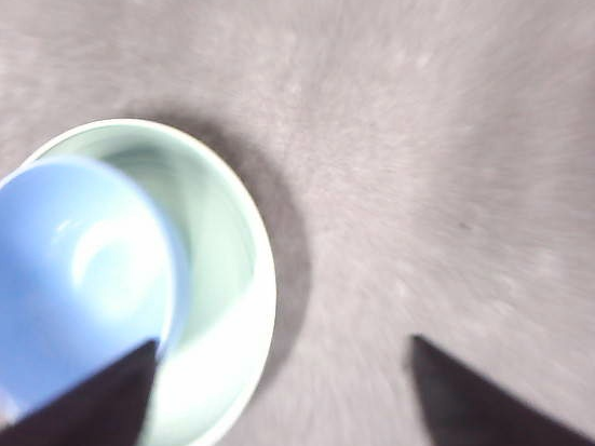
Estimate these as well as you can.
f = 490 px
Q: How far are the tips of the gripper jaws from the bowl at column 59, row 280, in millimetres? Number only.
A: 221
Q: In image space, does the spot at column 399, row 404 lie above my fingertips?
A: no
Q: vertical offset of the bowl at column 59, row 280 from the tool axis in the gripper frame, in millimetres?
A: down: 61
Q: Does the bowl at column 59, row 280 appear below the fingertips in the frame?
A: no
